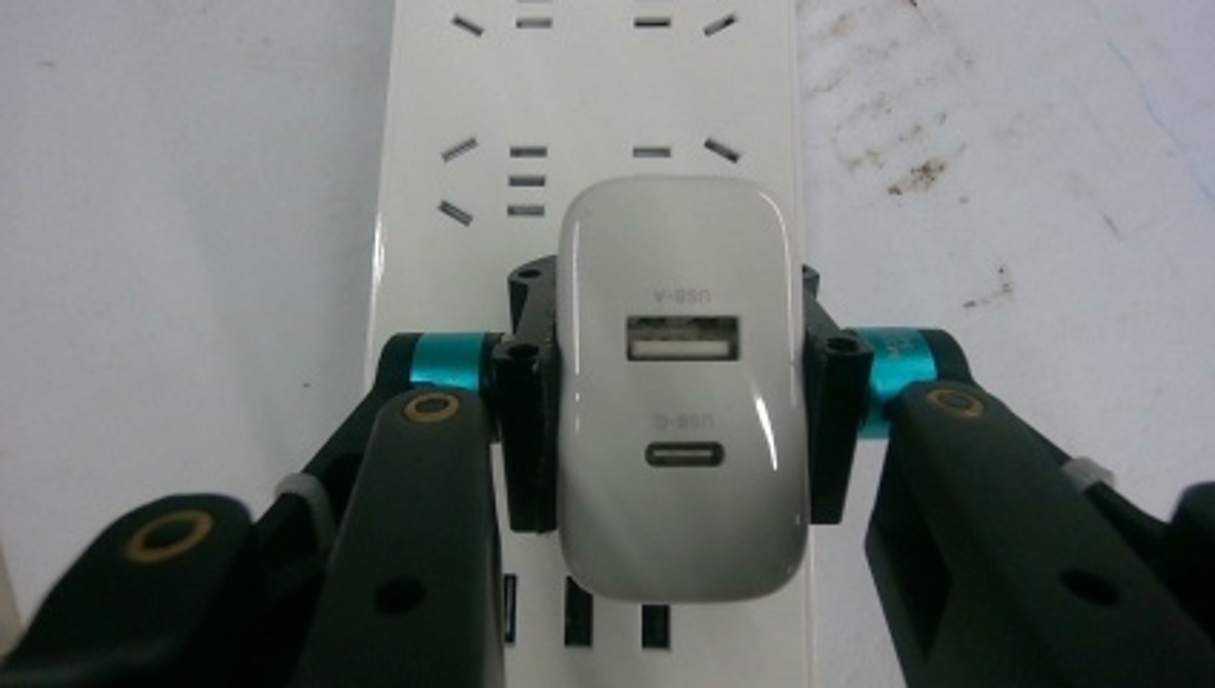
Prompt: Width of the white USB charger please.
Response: 3.3 centimeters

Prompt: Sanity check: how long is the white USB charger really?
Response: 5.9 centimeters

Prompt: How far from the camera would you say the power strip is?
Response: 12.9 centimeters

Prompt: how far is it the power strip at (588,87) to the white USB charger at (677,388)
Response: 7.5 centimeters

